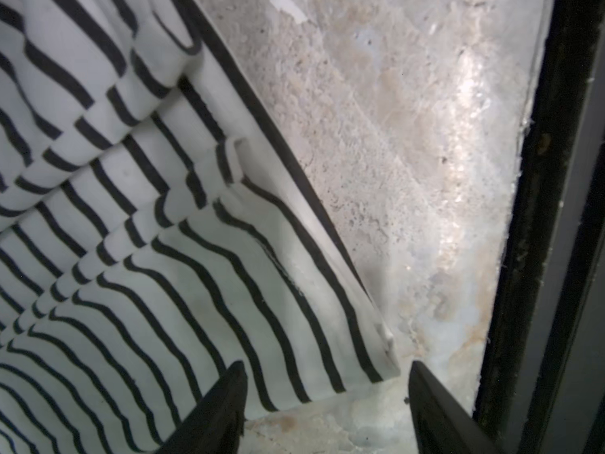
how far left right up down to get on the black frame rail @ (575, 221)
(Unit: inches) right by 3.6, up by 1.6
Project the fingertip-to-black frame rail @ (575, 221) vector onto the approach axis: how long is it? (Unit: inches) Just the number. 1.1
